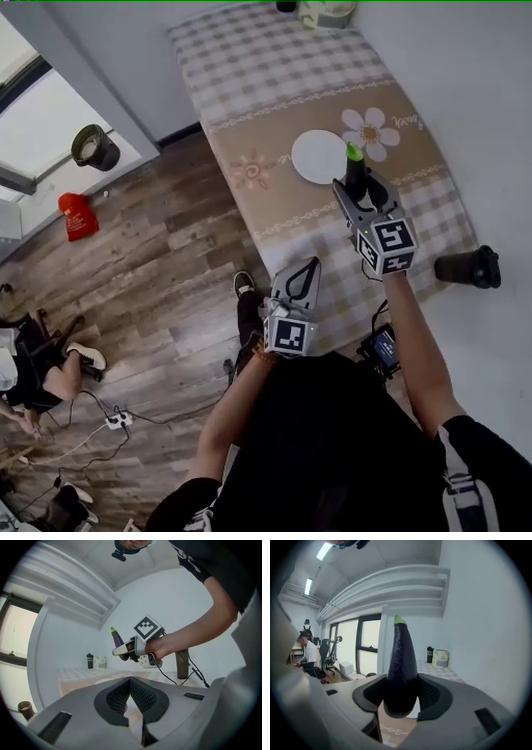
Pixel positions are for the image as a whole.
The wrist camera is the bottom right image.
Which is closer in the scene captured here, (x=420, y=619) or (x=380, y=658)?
(x=420, y=619)

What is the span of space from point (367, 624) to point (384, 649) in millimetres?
1100

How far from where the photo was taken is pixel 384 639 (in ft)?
3.591

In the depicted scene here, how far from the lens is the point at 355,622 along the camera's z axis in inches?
70.06

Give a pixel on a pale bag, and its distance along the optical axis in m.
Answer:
(441, 658), 0.592 m

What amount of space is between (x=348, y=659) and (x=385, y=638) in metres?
1.910

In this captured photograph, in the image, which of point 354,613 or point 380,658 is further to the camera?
point 354,613

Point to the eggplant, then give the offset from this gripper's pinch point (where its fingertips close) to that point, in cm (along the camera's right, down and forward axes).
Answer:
[402,667], offset (0.9, -2.4, -3.3)

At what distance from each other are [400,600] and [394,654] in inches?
50.67

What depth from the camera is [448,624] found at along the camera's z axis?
0.660m

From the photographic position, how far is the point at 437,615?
0.882 meters

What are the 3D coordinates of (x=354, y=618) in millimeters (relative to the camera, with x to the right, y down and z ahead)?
(-1618, -878, 1763)

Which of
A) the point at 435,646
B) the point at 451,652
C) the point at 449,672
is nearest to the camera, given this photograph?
the point at 449,672

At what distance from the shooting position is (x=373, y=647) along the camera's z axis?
1553 mm

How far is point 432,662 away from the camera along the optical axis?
68.6cm

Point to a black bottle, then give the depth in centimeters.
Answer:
[430, 654], 76.3 centimeters

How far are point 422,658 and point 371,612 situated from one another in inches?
61.74

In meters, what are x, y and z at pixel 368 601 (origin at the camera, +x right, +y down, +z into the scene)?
(-0.800, -1.031, 1.241)

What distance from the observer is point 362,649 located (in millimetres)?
1601

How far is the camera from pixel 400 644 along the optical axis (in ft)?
0.288
